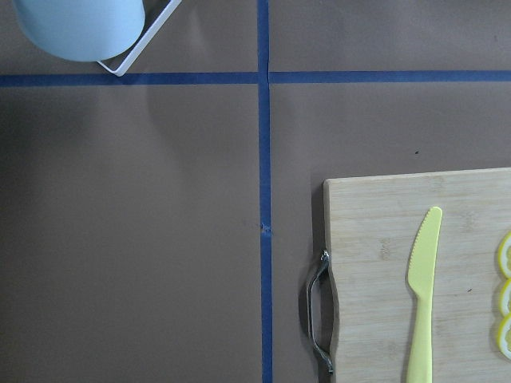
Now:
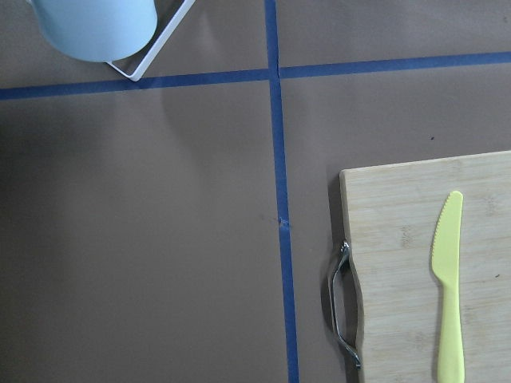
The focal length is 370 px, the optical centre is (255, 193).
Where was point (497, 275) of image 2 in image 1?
[469, 290]
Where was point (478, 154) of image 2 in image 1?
[460, 171]
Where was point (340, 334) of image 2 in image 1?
[315, 340]
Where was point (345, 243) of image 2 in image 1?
[325, 252]
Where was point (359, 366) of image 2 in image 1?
[332, 372]
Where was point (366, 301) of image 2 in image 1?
[342, 310]
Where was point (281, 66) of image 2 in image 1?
[271, 70]
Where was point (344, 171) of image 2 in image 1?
[328, 181]
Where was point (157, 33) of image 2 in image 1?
[144, 30]
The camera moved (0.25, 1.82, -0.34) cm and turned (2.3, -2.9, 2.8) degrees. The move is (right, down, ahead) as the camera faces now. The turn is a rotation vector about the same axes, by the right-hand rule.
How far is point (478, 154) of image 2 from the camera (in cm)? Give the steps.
Match in image 1: (460, 171)
Lens distortion: small
Without the rotation = (460, 171) rotated by (-2.3, 2.9, -2.8) degrees = (484, 175)
Parallax in y = 175 - 154 = 21 px
Pixels from centre = 175 - 193 = -18 px
Depth = (focal length * move down - pixels from centre * move ahead) / parallax = (370 * 1.82 - (-18) * (-0.34)) / 21 = (673.4 - 6.12) / 21 = 667.28 / 21 = 31.8 cm
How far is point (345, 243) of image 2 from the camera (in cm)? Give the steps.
Match in image 1: (325, 252)
Lens distortion: small
Without the rotation = (325, 252) rotated by (-2.3, 2.9, -2.8) degrees = (348, 264)
Parallax in y = 264 - 243 = 21 px
Pixels from centre = 264 - 193 = 71 px
Depth = (focal length * move down - pixels from centre * move ahead) / parallax = (370 * 1.82 - 71 * (-0.34)) / 21 = (673.4 - (-24.14)) / 21 = 697.54 / 21 = 33.2 cm
